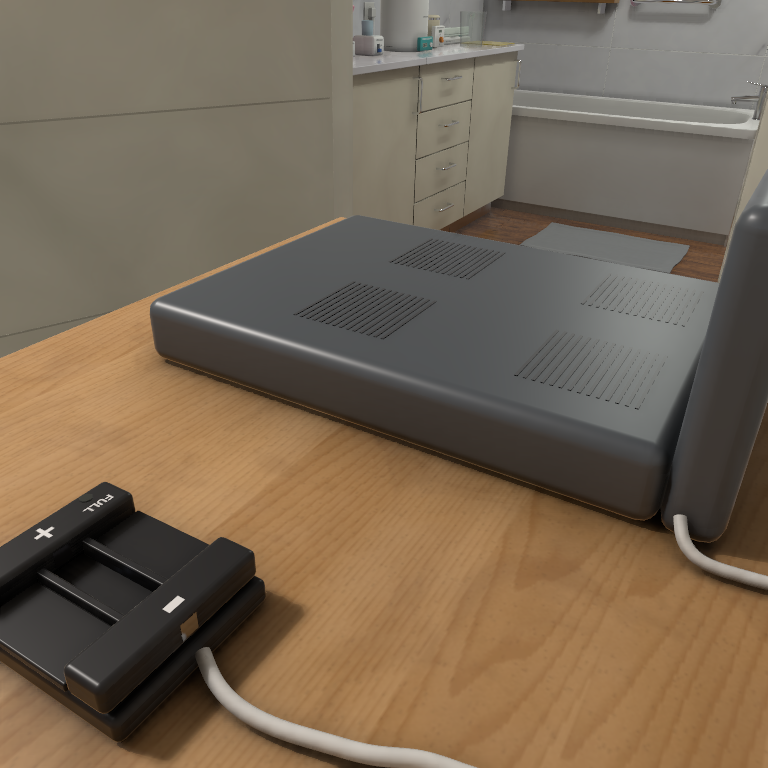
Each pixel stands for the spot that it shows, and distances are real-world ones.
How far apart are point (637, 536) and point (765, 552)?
0.058 m

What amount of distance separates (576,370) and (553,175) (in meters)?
3.636

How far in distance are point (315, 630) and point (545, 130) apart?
379.0cm

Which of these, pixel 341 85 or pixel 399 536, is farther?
pixel 341 85

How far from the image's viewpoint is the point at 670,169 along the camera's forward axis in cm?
346.2

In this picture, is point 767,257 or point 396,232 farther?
point 396,232

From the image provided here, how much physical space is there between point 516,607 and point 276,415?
194mm

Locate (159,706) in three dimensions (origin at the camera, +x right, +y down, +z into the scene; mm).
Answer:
(-81, 117, 256)

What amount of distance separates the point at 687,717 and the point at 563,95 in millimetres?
4439

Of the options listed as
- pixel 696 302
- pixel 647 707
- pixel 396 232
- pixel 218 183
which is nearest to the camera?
pixel 647 707

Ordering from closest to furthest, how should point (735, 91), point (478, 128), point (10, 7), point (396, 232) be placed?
1. point (396, 232)
2. point (10, 7)
3. point (478, 128)
4. point (735, 91)

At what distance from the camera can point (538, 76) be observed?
4.279 m

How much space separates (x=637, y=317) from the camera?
0.460 m

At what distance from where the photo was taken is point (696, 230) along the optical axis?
139.43 inches

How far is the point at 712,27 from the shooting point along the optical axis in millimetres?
3729

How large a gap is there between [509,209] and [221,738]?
13.090 ft

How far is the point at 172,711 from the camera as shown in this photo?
0.836ft

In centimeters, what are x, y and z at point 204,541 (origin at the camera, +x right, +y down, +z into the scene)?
(-8.4, 7.4, 33.3)

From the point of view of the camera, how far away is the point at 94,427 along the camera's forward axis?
41.6cm

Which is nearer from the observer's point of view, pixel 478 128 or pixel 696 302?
pixel 696 302

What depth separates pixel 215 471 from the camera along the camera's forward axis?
38.1cm

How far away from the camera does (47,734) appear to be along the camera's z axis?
0.807 feet

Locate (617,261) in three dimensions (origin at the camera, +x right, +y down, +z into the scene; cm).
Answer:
(106.7, -56.0, 324.4)
